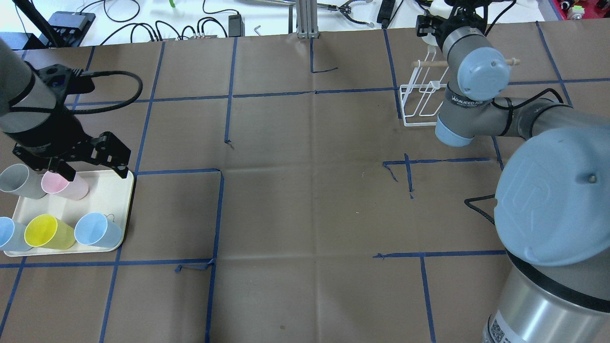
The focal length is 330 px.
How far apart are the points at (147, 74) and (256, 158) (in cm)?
47.9
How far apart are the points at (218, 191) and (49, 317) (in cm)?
47.2
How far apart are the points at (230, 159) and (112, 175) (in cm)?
32.3
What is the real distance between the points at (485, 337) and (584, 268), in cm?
17.8
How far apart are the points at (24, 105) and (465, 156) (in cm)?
88.8
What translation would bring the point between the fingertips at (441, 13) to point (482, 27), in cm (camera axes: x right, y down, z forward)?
1.5, 10.0, -15.3
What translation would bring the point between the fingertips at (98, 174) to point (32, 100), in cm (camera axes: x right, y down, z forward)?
3.3, -9.0, -18.0
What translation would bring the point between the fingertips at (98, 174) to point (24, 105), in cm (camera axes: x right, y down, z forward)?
2.9, -8.4, -18.6
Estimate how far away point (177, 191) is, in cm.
87.5
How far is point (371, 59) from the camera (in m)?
1.027
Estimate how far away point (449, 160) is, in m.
0.868
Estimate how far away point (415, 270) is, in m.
0.764
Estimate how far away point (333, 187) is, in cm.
85.9
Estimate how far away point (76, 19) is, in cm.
125.7
